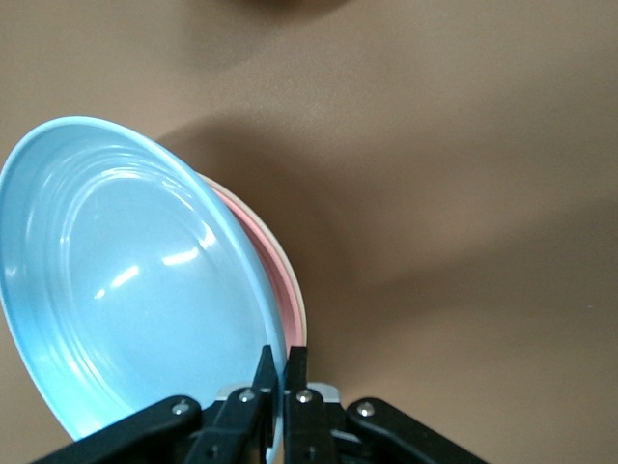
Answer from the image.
What's the distance to point (x=98, y=68) from the camera position?
Answer:
0.23 meters
Can you estimate how far point (x=545, y=427) is from point (x=93, y=129)?
Answer:
0.30 meters
What's the camera-distance offset of point (x=545, y=427) beyond point (x=93, y=129)?
Answer:
0.05 meters
